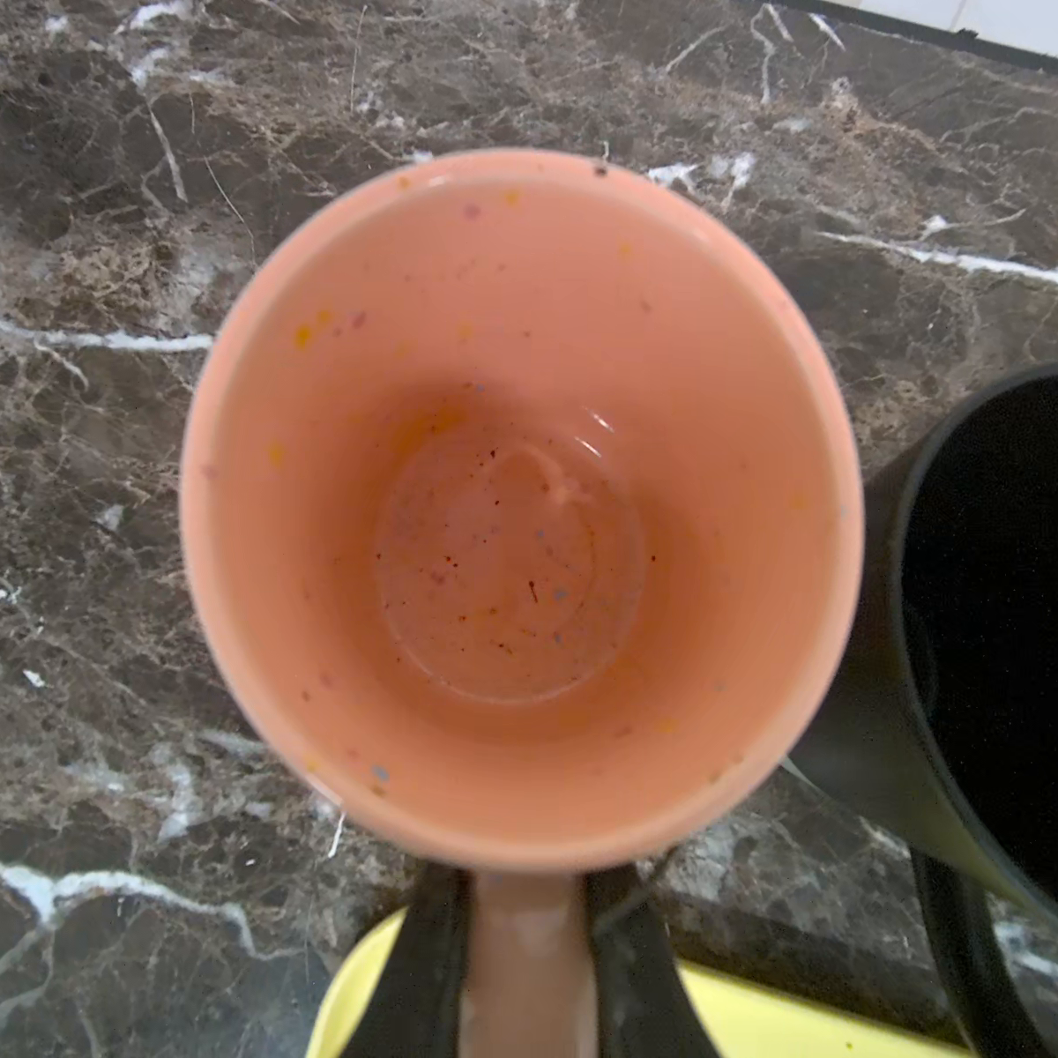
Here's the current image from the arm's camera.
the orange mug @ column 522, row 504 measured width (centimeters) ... 8.6
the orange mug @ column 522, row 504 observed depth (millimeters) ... 138
